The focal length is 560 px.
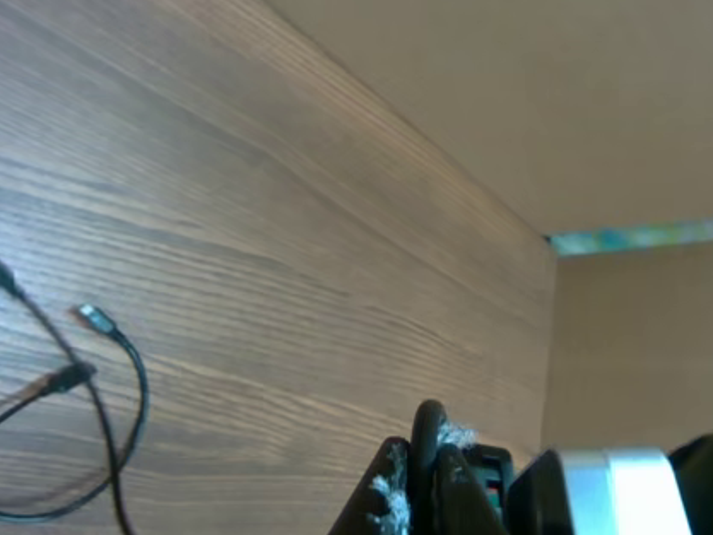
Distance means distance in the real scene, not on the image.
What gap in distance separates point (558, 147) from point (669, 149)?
0.14 metres

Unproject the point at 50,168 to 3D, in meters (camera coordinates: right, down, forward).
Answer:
(-0.225, -0.074, 0.444)

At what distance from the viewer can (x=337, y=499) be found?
60.2 centimetres

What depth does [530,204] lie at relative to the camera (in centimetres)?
87.7

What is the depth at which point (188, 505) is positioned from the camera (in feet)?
1.61

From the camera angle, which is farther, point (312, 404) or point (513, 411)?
point (513, 411)

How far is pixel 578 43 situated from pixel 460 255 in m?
0.34

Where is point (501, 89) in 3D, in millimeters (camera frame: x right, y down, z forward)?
(172, -209, 639)

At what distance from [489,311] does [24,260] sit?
612 mm

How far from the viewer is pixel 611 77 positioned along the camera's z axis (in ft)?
1.90

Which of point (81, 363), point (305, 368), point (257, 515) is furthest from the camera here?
point (305, 368)

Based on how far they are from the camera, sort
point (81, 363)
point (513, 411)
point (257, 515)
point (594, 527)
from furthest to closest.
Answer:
point (513, 411) → point (257, 515) → point (81, 363) → point (594, 527)

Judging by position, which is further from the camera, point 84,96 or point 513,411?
point 513,411

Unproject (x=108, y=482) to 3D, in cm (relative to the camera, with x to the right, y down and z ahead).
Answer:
(-18.7, 16.5, 44.9)

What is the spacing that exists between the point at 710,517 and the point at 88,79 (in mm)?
499

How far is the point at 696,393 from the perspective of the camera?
30.55 inches

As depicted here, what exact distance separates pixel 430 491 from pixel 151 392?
0.44 meters

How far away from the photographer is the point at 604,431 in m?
0.85

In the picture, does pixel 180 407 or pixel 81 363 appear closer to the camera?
pixel 81 363

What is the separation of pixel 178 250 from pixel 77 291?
3.44 inches

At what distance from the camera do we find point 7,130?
1.402ft

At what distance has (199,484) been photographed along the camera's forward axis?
0.50 metres

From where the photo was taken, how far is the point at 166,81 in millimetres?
513
